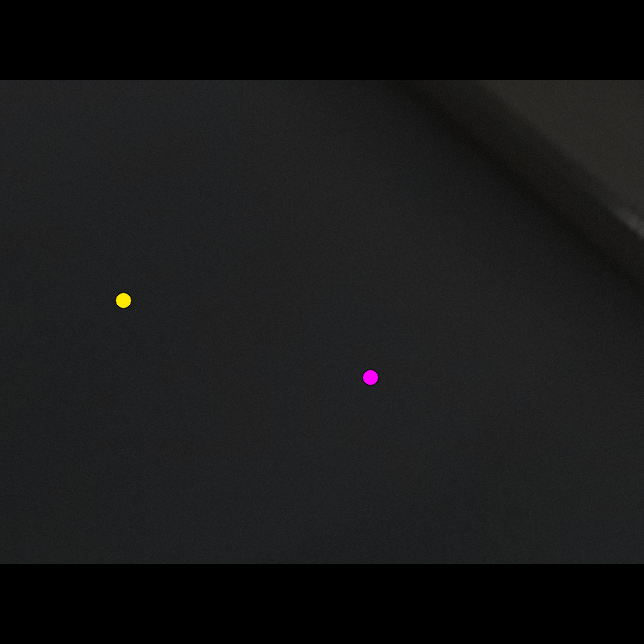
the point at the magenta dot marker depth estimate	16.1 cm
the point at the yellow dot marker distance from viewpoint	16.5 cm
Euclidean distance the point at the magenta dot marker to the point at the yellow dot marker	4.1 cm
